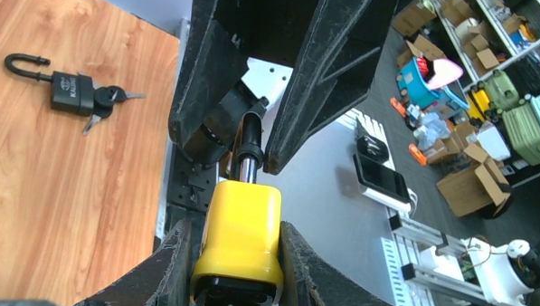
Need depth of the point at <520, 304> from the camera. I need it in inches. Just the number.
34.5
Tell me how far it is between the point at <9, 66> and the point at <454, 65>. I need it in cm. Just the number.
371.9
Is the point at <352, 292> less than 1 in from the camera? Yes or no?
No
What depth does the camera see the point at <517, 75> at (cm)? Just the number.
377.8
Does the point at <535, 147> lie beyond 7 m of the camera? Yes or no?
No
